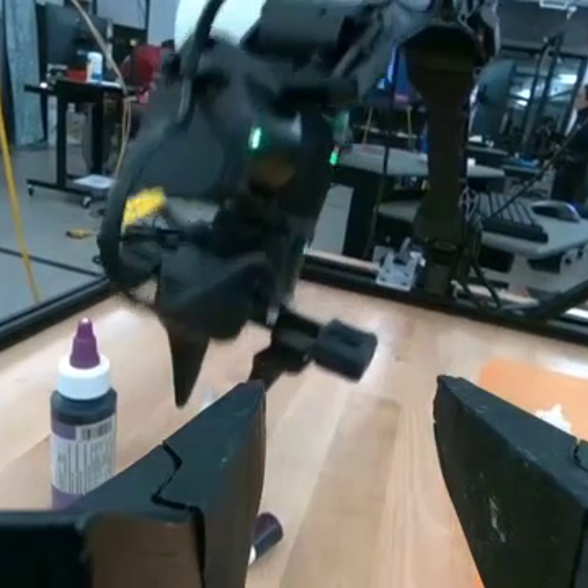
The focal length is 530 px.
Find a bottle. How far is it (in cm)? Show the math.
Location: (84, 402)
Edge pixels: (51, 413), (115, 413)
Size in pixels = 115 − 51 = 64 px
Actual size ≈ 3.2 cm
Depth = focal length × actual size ÷ size in pixels = 530 × 3.2 ÷ 64 = 26.5 cm
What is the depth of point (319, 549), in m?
0.31
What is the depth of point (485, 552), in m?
0.08
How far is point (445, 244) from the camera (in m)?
0.73
